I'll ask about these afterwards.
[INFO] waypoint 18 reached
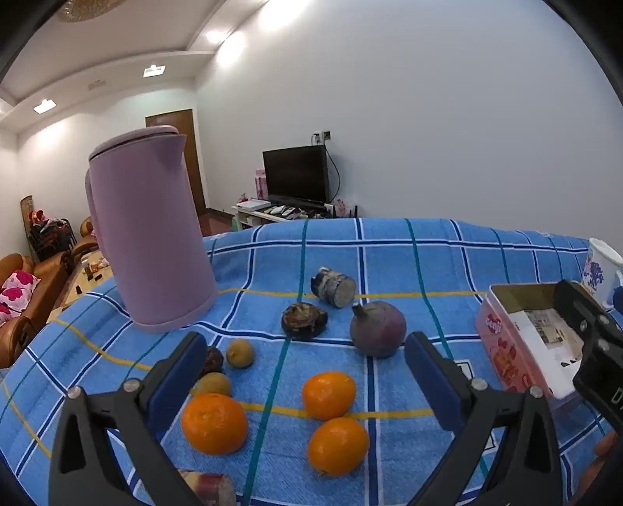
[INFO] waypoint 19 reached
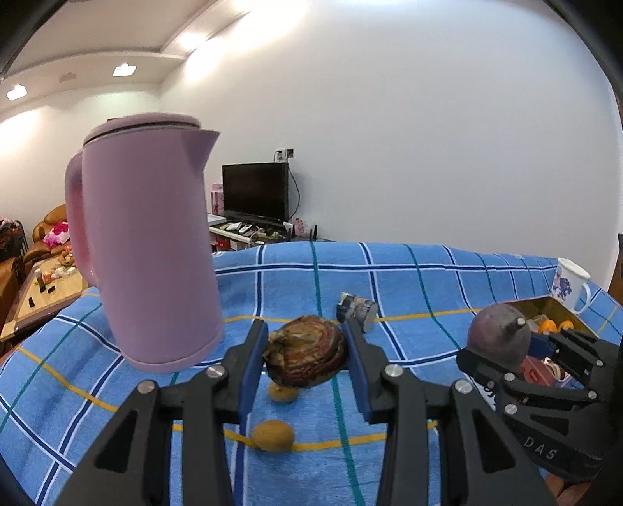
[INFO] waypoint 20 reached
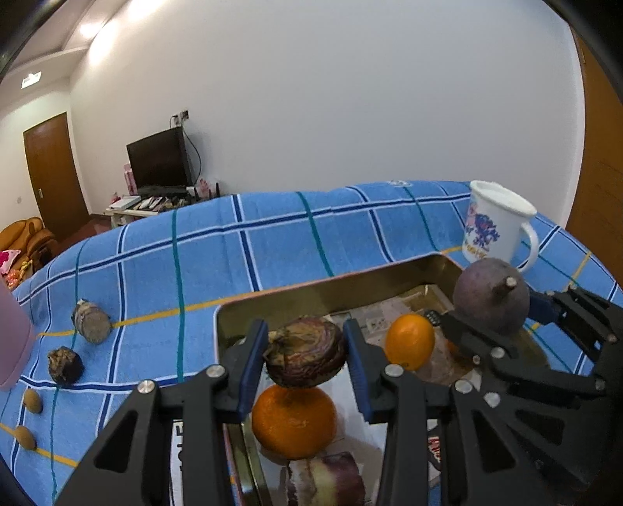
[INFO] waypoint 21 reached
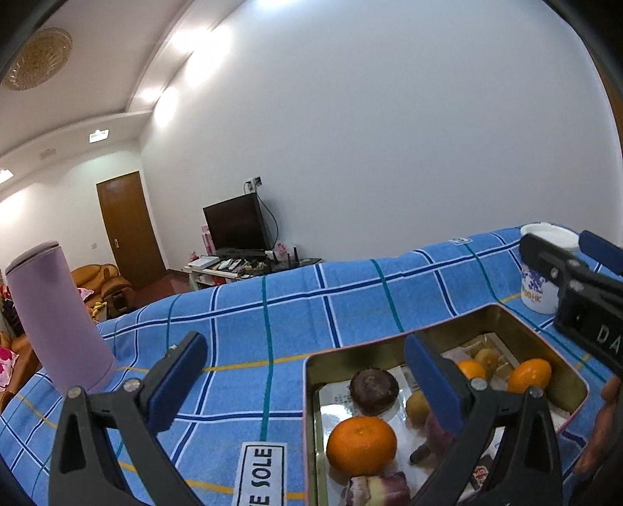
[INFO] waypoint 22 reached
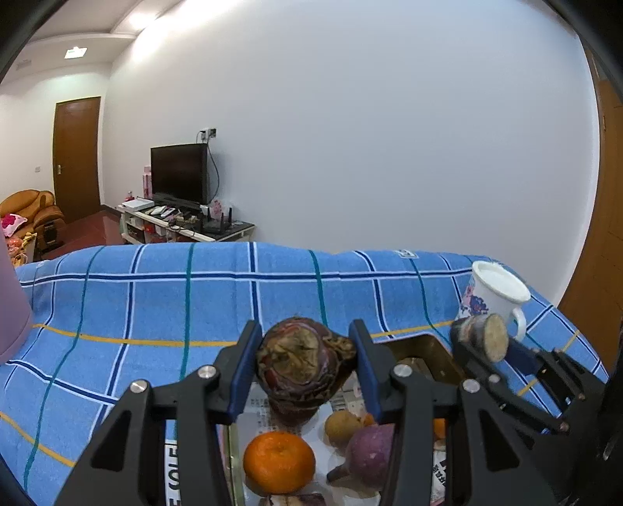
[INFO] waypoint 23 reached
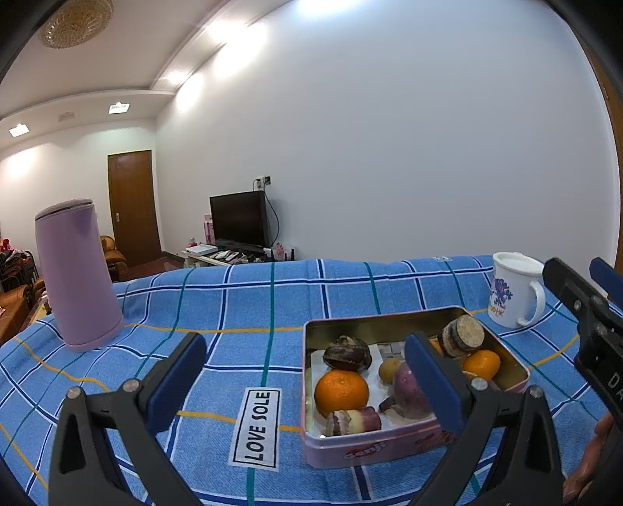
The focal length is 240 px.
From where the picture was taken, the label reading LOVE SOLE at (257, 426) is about 16.8 cm away.
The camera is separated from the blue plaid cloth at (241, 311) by 34.9 cm.
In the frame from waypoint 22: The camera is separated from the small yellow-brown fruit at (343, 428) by 14.3 cm.
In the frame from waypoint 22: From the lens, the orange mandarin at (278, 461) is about 10.4 cm away.
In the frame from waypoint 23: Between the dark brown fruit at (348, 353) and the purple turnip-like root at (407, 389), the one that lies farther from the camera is the dark brown fruit.
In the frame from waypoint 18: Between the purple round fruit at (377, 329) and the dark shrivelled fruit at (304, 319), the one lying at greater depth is the dark shrivelled fruit.
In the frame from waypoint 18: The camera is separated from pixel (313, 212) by 171.5 cm.
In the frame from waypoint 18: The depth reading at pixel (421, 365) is 8.5 cm.
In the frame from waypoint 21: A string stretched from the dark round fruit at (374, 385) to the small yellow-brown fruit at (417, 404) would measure 4.0 cm.
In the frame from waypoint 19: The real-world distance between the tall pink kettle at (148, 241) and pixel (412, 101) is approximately 152.9 cm.
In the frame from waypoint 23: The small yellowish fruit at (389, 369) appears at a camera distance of 20.3 cm.
